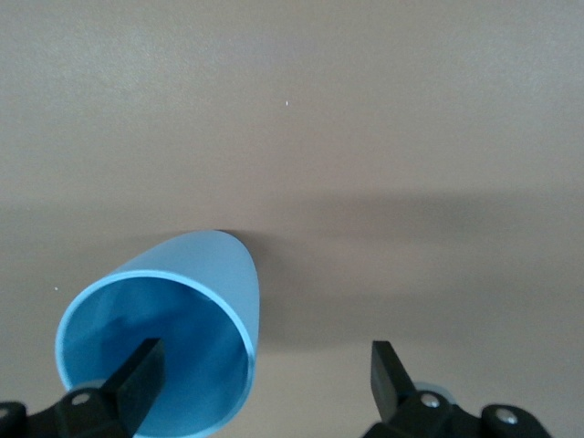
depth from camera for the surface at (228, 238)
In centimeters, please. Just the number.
21.7

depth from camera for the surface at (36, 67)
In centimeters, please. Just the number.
20.9

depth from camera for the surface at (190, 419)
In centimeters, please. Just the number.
14.6

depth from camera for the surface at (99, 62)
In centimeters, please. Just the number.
20.8

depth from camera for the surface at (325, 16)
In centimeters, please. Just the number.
20.3

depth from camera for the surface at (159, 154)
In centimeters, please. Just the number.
22.1

